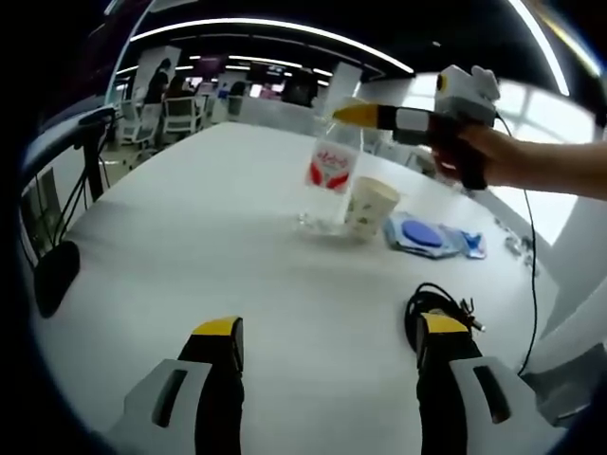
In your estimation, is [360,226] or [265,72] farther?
[265,72]

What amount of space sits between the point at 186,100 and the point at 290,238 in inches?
106.12

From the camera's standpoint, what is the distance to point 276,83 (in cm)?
251.7

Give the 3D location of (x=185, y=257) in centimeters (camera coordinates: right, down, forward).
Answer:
(-14.4, 2.4, 17.3)

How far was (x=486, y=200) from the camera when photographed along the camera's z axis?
1925mm

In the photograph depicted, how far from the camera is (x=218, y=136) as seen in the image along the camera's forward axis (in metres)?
0.56

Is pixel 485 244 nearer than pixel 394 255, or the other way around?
pixel 394 255

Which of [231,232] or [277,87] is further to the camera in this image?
[277,87]

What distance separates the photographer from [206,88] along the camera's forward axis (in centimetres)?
219.8

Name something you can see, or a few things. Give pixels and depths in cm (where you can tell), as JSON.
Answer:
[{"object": "flat packet", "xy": [432, 237], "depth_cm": 37.3}, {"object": "black cable coil", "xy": [441, 305]}, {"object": "white table", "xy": [190, 246], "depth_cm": 18.6}, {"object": "clear water bottle", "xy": [330, 178]}, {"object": "paper cup", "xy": [370, 209], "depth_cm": 26.1}]

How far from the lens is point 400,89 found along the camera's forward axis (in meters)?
3.65

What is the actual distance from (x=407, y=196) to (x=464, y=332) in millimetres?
577

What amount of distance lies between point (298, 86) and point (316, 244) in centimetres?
265.2

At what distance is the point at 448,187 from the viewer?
4.217ft

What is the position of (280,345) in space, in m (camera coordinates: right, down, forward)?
(-0.035, 0.089, 0.140)

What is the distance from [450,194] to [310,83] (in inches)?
87.72

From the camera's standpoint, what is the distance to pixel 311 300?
18.8 centimetres

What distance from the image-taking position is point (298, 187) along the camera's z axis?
389mm
